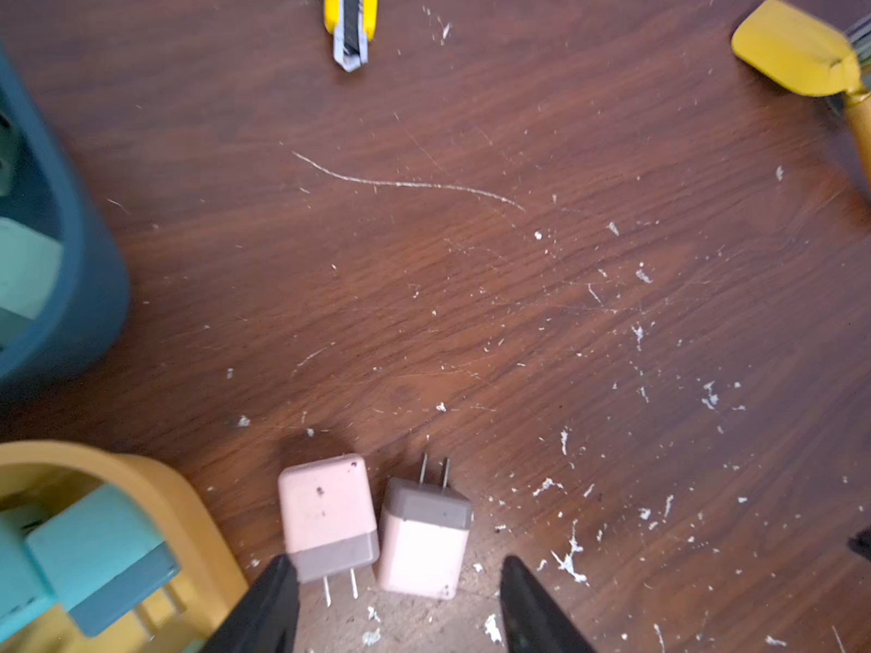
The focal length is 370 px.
Would turning the camera left reduce the error in centring the yellow tray at [16, 466]? Answer: yes
Sharing only one half of the picture, right or left, which half would mostly leave out the yellow tray at [16, 466]? Answer: right
